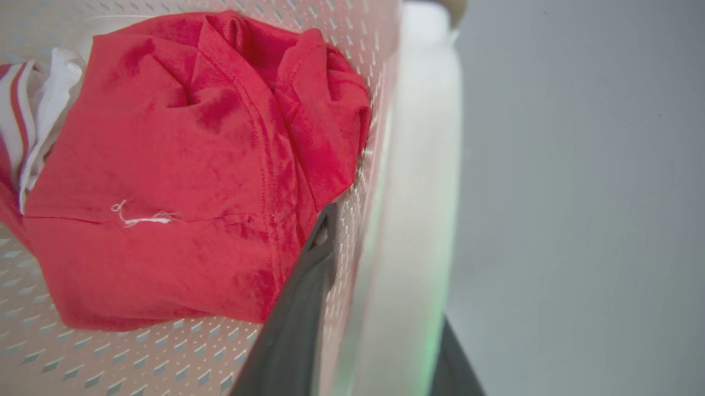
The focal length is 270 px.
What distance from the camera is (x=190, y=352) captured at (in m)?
0.162

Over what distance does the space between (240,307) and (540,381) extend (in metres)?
0.321

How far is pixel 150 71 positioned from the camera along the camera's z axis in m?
0.166

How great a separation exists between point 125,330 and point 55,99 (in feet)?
0.518

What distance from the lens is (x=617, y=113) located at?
0.302 metres

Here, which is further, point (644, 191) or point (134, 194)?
point (644, 191)

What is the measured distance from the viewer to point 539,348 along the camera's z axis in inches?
11.11

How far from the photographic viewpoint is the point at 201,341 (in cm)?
16.8

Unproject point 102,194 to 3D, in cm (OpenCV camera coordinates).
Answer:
(-14.3, -0.1, 15.3)

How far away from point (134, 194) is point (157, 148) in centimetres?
3.0

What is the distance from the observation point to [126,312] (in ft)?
0.510

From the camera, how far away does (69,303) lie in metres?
0.150

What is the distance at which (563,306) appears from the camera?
287 mm

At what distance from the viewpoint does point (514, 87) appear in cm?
31.0

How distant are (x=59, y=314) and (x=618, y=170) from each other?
520 millimetres

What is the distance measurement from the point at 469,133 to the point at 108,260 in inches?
13.16

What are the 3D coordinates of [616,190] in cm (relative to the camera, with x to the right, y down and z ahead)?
(30.6, -0.7, 30.0)

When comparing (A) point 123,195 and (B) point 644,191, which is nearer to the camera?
(A) point 123,195

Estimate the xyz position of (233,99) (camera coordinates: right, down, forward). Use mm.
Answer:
(-70, -58, 161)

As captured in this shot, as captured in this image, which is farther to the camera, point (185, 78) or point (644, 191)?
point (644, 191)

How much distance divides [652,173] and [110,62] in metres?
0.522
